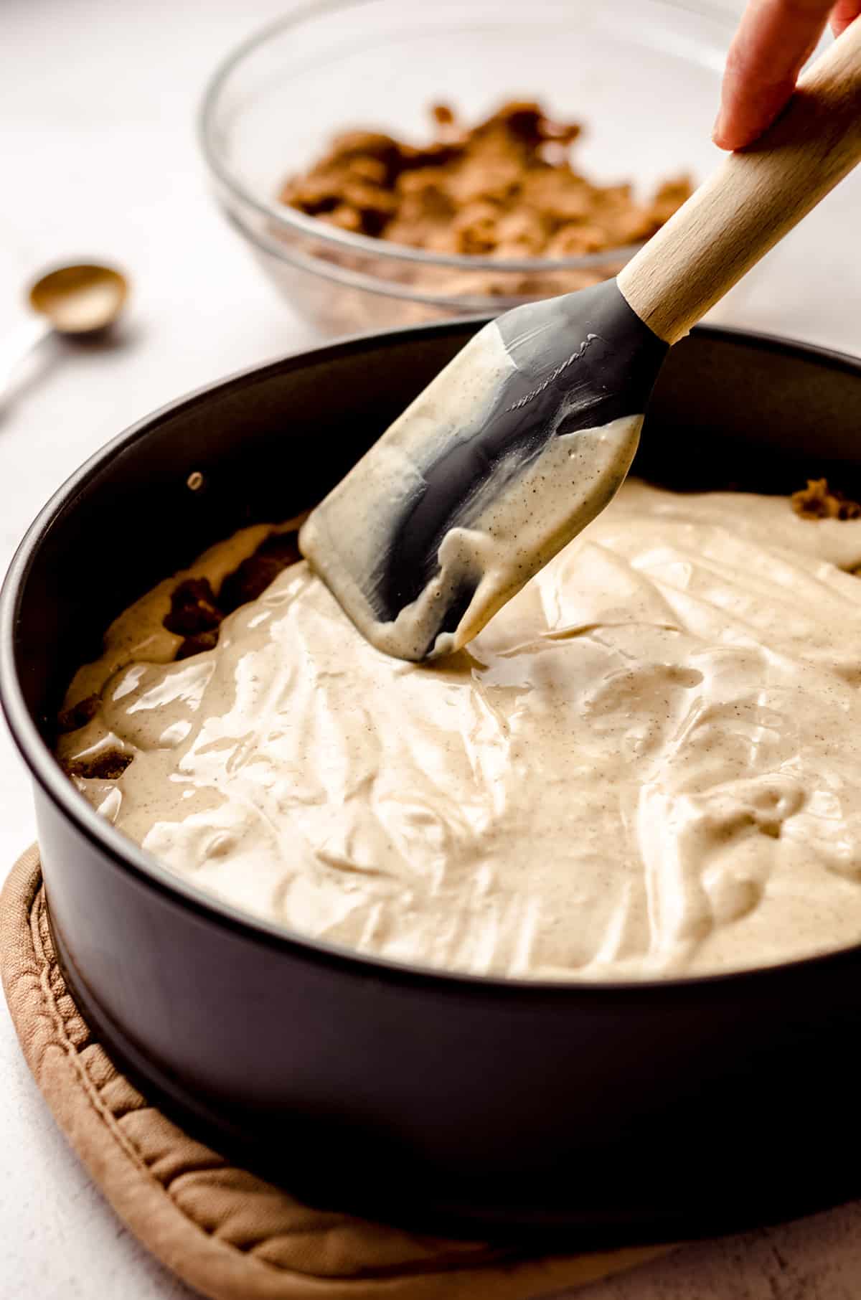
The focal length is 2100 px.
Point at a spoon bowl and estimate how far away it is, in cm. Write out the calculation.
Pixel: (80, 298)
Edges: (30, 302), (128, 294)
Span in pixels = √((128 - 30)² + (302 - 294)²) = 98 px
Actual span ≈ 3.1 cm
Depth = focal length × actual span / span in pixels = 2100 × 3.1 / 98 = 66.4 cm
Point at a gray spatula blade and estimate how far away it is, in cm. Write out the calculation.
Pixel: (486, 470)
Edges: (351, 619), (632, 312)
Span in pixels = √((632 - 351)² + (619 - 312)²) = 416 px
Actual span ≈ 9.8 cm
Depth = focal length × actual span / span in pixels = 2100 × 9.8 / 416 = 49.5 cm
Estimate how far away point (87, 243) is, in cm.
70.8
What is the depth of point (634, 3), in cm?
71.5
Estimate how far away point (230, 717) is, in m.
0.50
